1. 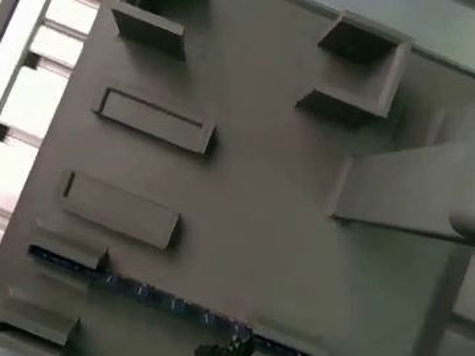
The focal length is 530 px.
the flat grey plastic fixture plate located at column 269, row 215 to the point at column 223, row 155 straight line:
0.037 m
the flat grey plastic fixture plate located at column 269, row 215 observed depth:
0.259 m
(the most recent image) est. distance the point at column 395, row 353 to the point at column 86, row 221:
0.163 m
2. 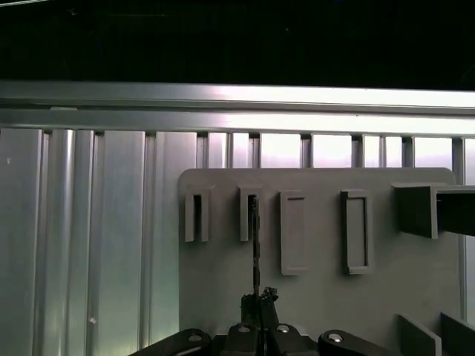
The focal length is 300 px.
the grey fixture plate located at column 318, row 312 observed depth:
0.215 m
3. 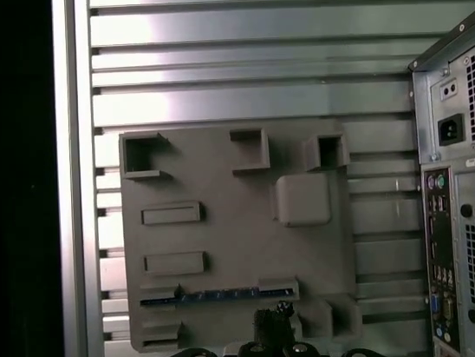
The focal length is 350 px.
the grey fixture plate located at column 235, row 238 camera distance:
0.325 m
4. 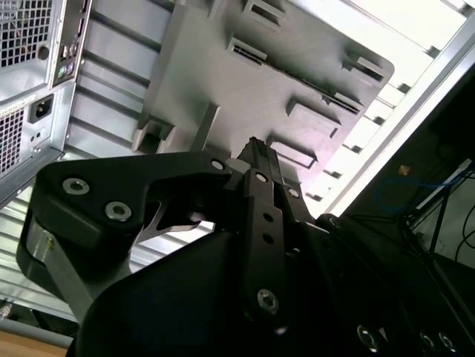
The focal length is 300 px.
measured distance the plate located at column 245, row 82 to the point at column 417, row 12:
0.169 m
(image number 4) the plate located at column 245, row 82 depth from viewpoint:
0.300 m
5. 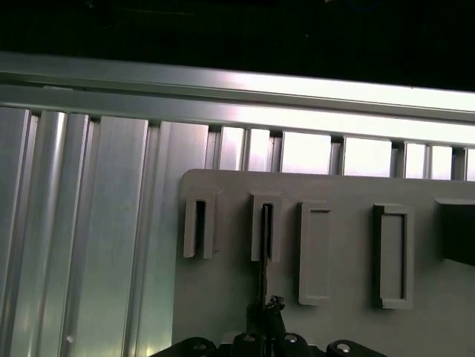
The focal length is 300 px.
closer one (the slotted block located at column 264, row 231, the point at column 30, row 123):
the slotted block located at column 264, row 231
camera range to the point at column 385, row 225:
0.173 m
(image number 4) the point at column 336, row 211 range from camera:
0.389 m
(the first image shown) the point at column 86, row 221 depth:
0.247 m
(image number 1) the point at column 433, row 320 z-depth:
0.270 m
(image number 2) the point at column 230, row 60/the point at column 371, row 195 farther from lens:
the point at column 230, row 60
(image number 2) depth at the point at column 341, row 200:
0.216 m
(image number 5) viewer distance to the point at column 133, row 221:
0.185 m
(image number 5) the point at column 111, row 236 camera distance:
0.184 m
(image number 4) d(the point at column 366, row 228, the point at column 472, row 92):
0.675 m
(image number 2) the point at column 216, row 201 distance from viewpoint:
0.216 m
